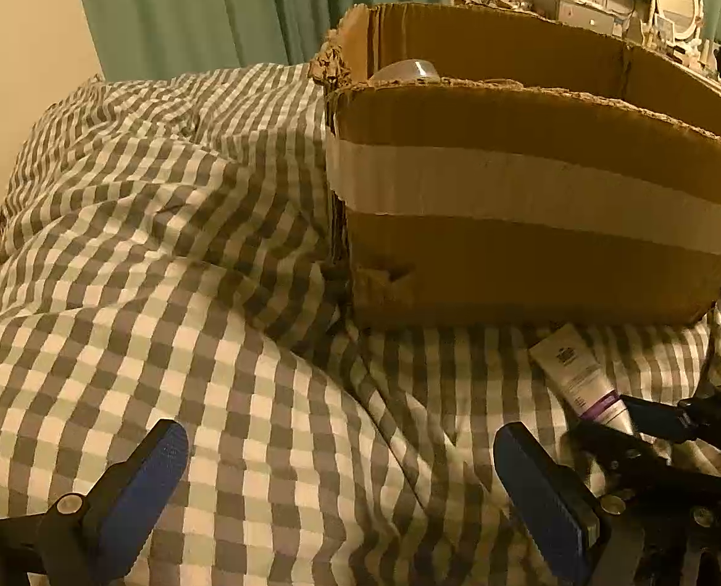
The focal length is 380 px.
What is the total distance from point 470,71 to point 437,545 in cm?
35.1

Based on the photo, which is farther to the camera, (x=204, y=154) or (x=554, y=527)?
(x=204, y=154)

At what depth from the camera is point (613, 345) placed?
20.5cm

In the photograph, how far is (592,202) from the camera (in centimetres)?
12.7

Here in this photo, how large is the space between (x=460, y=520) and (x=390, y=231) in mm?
135

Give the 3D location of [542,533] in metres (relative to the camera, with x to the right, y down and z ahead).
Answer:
(0.046, 0.058, 0.072)

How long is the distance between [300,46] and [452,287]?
2281mm

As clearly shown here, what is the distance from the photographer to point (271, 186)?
0.234 meters

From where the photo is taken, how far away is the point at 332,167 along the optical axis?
0.142 m

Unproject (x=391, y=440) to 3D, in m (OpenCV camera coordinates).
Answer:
(0.016, 0.073, 0.179)

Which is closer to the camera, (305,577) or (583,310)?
(305,577)

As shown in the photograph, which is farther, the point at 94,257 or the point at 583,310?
the point at 583,310

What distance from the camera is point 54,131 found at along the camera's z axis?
312 mm

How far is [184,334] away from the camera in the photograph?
0.474 ft

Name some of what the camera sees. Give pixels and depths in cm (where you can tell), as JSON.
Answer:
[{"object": "box", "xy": [540, 241], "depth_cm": 14.4}, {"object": "can", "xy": [404, 71], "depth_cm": 25.2}, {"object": "grey-and-white checked bedcover", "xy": [170, 278], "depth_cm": 16.2}, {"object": "round mirror", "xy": [679, 0]}]

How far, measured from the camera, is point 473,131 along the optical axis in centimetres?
11.1

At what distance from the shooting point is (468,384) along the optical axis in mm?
201

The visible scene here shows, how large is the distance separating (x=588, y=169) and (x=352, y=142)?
86mm
